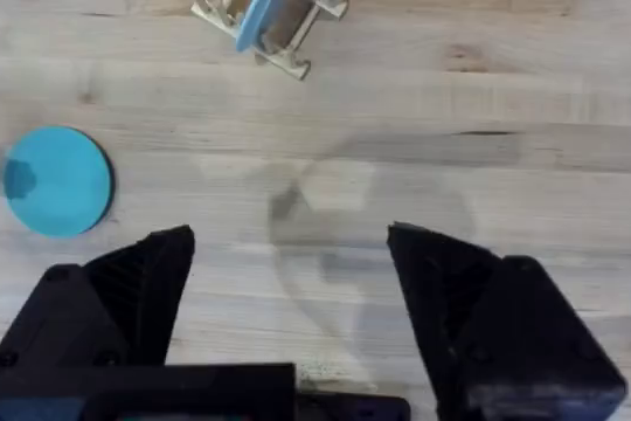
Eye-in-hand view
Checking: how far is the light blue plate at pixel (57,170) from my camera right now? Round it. Roughly 45 centimetres from the viewpoint.
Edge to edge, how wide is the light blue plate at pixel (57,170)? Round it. Probably around 12 centimetres.
